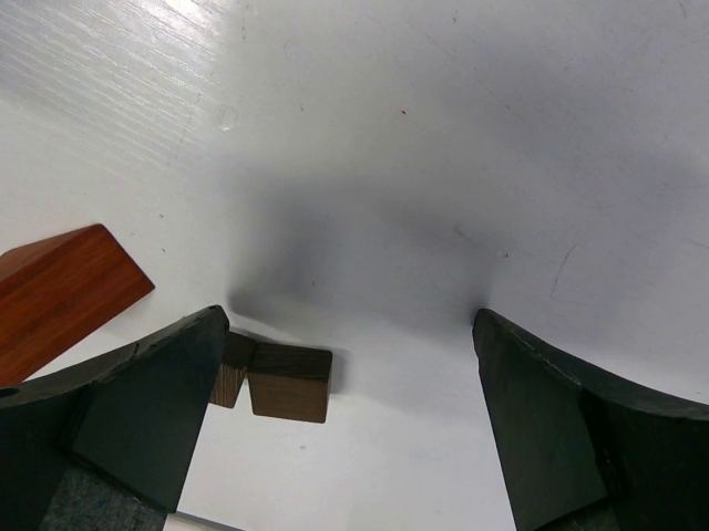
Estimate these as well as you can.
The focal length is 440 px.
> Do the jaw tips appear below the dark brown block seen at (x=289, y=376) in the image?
nope
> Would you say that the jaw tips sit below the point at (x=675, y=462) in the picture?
nope
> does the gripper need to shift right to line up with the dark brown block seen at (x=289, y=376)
nope
